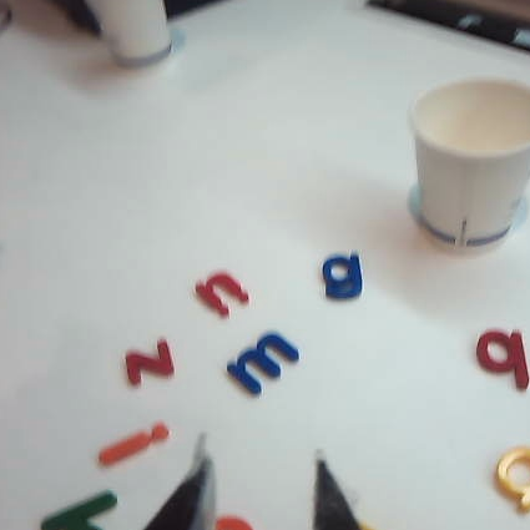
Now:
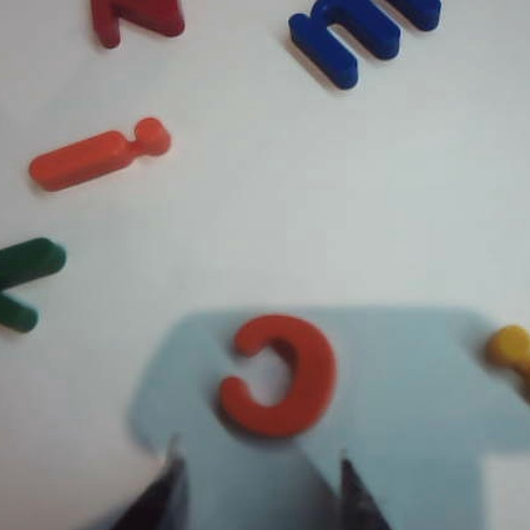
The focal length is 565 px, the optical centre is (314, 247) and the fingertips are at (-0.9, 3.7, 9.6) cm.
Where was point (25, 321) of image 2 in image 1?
out of view
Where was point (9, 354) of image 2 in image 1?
out of view
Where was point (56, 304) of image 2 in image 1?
[114, 525]
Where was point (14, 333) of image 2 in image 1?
out of view
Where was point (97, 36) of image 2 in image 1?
[129, 381]
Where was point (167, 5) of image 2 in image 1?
[166, 363]
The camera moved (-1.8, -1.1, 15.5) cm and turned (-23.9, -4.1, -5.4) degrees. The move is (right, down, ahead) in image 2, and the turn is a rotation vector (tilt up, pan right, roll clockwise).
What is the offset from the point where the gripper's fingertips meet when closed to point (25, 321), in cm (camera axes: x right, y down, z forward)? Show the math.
Match in image 1: out of view, so can't triangulate
Estimated depth ≈ 12.0 cm
Right of the camera = (x - centre x) * depth / focal length = (25 - 314) * 12.0 / 565 = -6.1 cm
Down from the camera = (y - centre y) * depth / focal length = (321 - 247) * 12.0 / 565 = 1.6 cm
Offset = (right, down, depth) - fingertips = (-6.1, 1.6, 12.0) - (-0.9, 3.7, 9.6) = (-5.2, -2.1, 2.4) cm
Between the fingers? no
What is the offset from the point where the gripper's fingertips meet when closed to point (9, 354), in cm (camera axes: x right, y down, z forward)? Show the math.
Match in image 1: out of view, so can't triangulate
Estimated depth ≈ 12.1 cm
Right of the camera = (x - centre x) * depth / focal length = (9 - 314) * 12.1 / 565 = -6.5 cm
Down from the camera = (y - centre y) * depth / focal length = (354 - 247) * 12.1 / 565 = 2.3 cm
Offset = (right, down, depth) - fingertips = (-6.5, 2.3, 12.1) - (-0.9, 3.7, 9.6) = (-5.6, -1.4, 2.5) cm
Between the fingers? no
